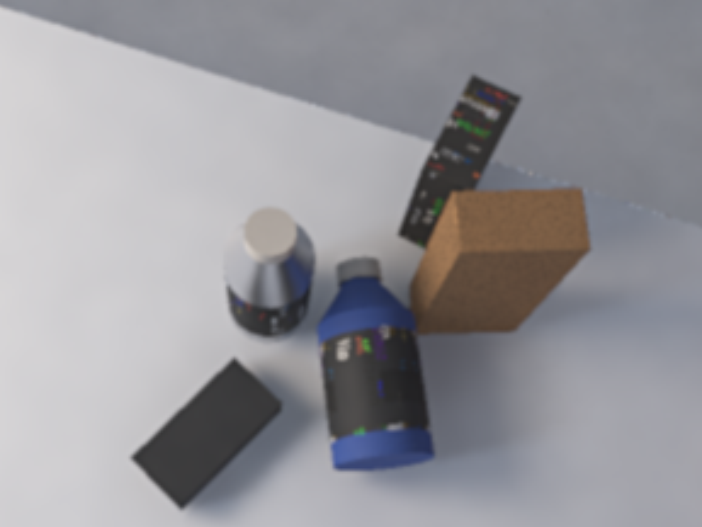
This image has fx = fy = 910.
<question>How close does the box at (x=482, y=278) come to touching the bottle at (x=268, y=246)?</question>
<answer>Roughly 0.072 m.</answer>
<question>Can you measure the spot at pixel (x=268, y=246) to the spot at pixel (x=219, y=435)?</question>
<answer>Roughly 0.140 m.</answer>
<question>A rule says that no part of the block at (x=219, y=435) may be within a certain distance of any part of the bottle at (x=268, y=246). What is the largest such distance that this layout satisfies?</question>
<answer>Roughly 0.022 m.</answer>
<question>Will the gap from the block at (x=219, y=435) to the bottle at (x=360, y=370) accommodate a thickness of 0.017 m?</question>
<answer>Yep.</answer>
